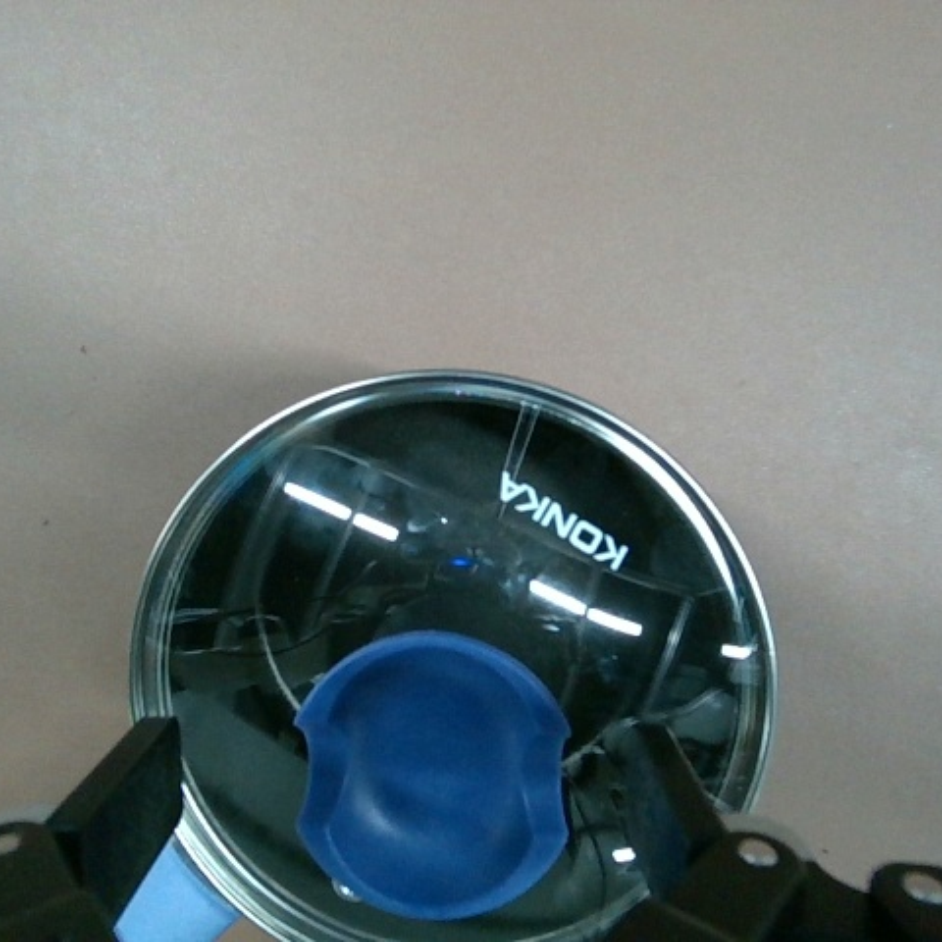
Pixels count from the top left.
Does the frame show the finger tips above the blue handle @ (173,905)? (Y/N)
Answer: Y.
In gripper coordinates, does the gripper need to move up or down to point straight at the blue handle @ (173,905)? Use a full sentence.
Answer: For pointing at the blue handle @ (173,905), the required vertical shift in the gripper's own frame is down.
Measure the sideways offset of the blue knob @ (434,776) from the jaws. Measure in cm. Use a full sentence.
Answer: The sideways correction needed to align the end effector with the blue knob @ (434,776) is 0.6 cm right.
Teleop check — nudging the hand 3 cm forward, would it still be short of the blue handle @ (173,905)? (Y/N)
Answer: Y
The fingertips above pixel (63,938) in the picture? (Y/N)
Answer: Y.
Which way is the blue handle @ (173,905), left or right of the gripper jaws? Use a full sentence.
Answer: The lateral correction needed for the blue handle @ (173,905) is to the left.
